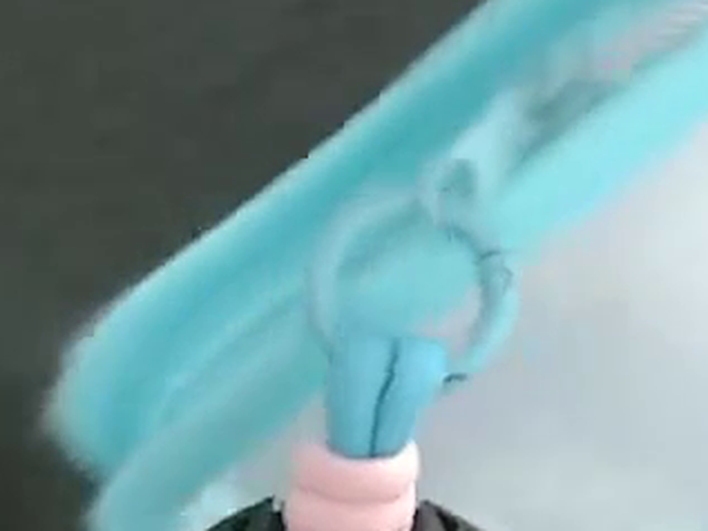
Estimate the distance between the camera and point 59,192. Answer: roughly 30.4cm
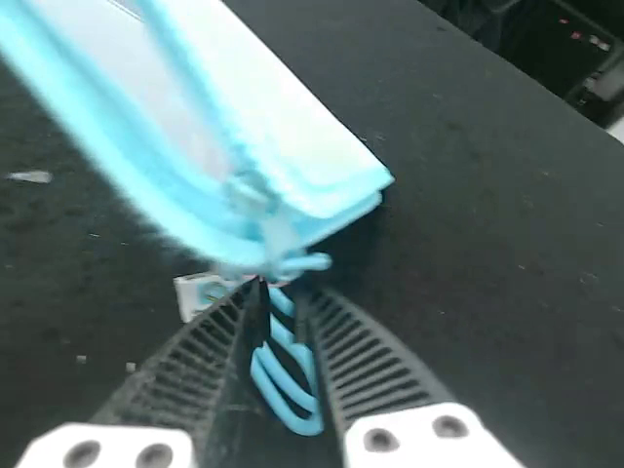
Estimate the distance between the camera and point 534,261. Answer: roughly 27.4cm
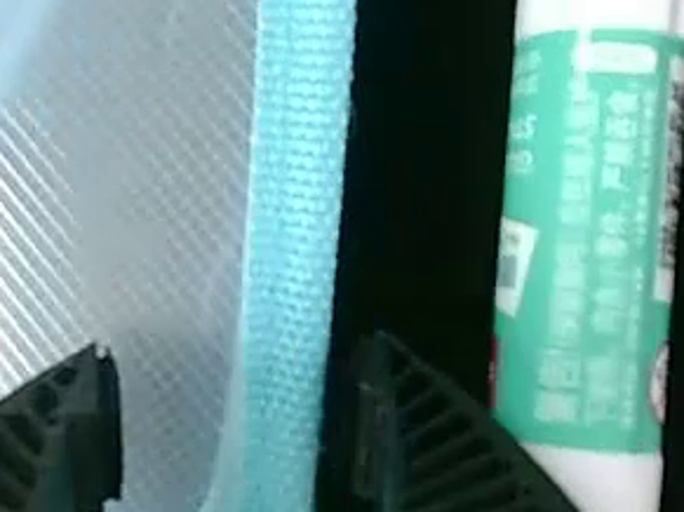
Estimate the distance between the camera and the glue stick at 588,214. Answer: roughly 12.3cm
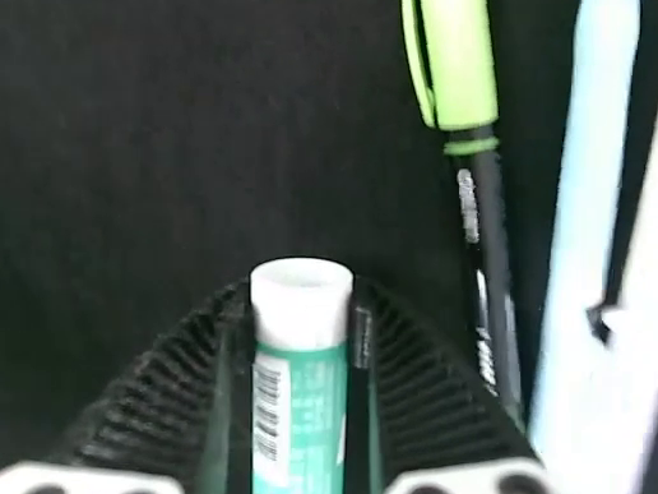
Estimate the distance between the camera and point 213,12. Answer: roughly 12.3cm
